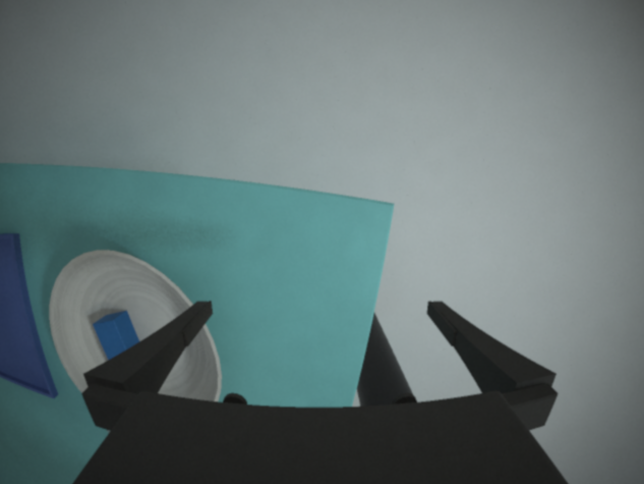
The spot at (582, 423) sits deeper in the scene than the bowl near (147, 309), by 83.4 centimetres.
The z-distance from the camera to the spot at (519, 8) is 77.0 centimetres.
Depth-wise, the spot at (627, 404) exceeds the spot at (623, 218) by 19.8 centimetres.
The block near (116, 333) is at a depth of 23.4 centimetres.
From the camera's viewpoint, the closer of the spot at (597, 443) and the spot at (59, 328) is the spot at (59, 328).
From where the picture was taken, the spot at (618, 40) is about 77.2 centimetres away.
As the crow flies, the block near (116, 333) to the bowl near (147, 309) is 3.8 centimetres.
